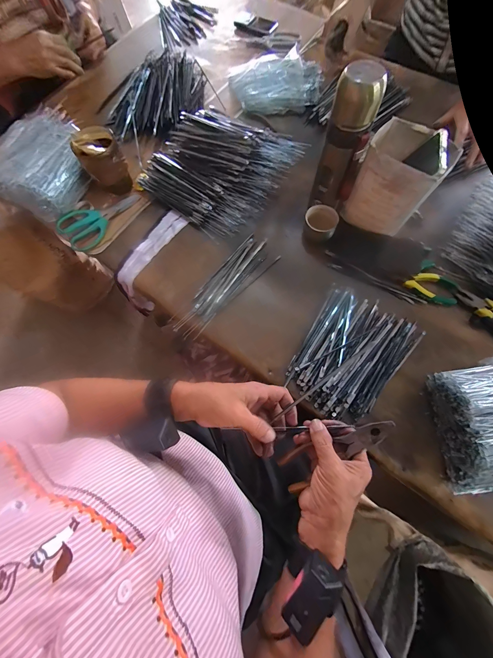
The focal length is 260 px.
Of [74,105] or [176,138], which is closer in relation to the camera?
[176,138]

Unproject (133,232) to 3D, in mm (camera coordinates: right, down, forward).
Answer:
(-255, -217, 582)

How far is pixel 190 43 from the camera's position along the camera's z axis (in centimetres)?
78.3

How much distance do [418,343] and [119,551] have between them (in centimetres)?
50.6

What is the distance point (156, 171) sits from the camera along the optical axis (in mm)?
587

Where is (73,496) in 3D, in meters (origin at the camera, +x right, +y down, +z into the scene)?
(-0.137, 0.133, 0.205)

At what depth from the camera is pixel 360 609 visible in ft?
1.472

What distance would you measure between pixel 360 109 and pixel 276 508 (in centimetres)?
60.8

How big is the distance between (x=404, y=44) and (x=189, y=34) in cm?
62.9

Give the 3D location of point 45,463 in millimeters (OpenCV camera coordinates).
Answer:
(-166, 111, 213)

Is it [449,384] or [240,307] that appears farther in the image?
[240,307]

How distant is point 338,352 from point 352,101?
36.7 cm

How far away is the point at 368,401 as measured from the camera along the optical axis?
0.427m

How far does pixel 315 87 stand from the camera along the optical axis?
63.0cm

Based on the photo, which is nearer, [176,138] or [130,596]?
[130,596]

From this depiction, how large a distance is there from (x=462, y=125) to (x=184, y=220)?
61.7 centimetres

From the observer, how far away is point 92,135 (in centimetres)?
54.8

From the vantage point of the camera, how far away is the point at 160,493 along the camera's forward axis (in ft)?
0.905

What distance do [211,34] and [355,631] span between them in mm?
1494

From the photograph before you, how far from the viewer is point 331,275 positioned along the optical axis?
519mm

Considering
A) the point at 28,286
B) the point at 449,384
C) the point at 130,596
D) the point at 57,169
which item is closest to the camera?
the point at 130,596

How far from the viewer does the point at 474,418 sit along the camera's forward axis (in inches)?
13.90

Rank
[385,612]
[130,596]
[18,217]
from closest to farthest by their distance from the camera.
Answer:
1. [130,596]
2. [385,612]
3. [18,217]
